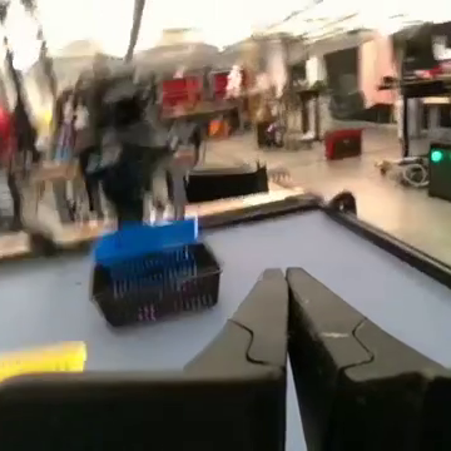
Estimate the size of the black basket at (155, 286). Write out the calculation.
True span: about 14.1 cm
Opposite edges: (94, 300), (220, 271)
Apparent span = sqrt((220 - 94)^2 + (300 - 271)^2) = 129 px
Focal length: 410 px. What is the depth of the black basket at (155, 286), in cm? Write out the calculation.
Distance from the camera = focal length * true span / apparent span = 410 * 14.1 / 129 = 44.8 cm
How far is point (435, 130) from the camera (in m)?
3.824
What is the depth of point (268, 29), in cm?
467.5
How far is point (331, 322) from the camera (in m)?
0.074
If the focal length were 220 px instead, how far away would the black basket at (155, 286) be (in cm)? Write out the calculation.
Distance from the camera = focal length * true span / apparent span = 220 * 14.1 / 129 = 24.0 cm
